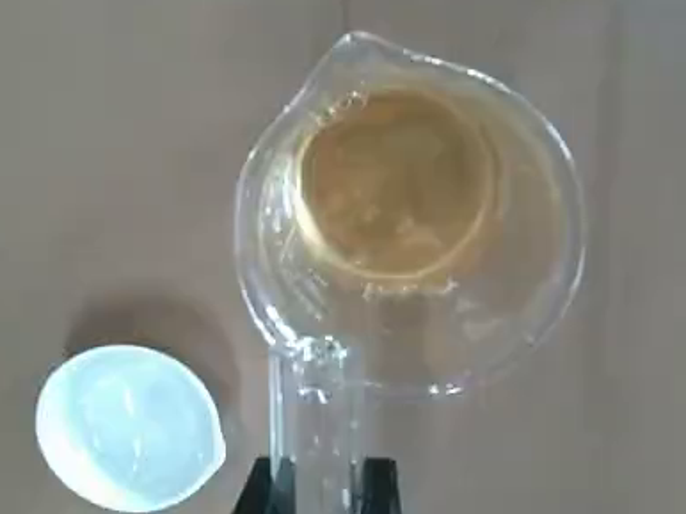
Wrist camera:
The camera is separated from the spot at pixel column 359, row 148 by 227 mm.
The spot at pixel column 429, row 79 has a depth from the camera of 228 mm.
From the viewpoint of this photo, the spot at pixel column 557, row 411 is 269 mm away.
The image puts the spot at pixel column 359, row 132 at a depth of 226 mm.
